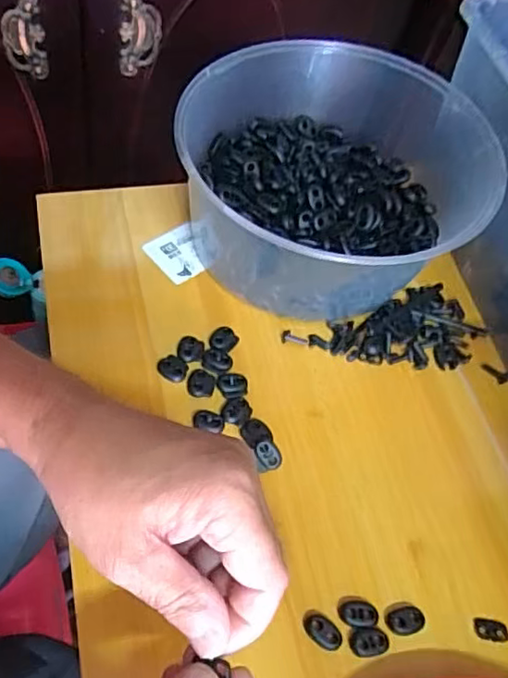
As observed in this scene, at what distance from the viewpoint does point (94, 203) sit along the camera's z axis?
0.510 metres

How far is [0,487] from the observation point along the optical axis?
0.437m

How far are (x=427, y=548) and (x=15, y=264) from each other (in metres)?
0.633

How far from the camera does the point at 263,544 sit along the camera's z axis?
0.239 m

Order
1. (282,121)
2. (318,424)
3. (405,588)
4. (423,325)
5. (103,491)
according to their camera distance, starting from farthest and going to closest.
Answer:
1. (282,121)
2. (423,325)
3. (318,424)
4. (405,588)
5. (103,491)

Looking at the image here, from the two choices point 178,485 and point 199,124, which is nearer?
point 178,485

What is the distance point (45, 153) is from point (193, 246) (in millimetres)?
314

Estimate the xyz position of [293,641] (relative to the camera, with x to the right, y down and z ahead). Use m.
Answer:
(0.021, 0.177, 0.344)

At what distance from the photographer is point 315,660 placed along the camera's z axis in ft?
1.116

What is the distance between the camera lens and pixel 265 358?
1.479ft

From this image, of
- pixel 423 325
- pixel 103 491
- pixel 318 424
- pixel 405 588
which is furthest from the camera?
pixel 423 325

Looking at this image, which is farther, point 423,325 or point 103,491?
point 423,325

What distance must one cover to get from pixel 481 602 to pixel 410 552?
4.7cm

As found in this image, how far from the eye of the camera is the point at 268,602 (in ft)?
0.801

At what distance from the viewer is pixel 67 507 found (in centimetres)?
23.2

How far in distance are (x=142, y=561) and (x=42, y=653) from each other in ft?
0.869

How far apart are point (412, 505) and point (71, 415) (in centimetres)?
25.7

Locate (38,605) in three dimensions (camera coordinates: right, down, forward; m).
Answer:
(-0.192, 0.239, 0.487)

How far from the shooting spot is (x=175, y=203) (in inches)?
20.90

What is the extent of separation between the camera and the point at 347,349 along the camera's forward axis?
47.1 cm

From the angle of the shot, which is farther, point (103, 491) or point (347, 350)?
point (347, 350)

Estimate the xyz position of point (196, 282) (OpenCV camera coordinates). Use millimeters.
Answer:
(-50, -43, 479)

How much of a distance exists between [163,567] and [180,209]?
36.1cm
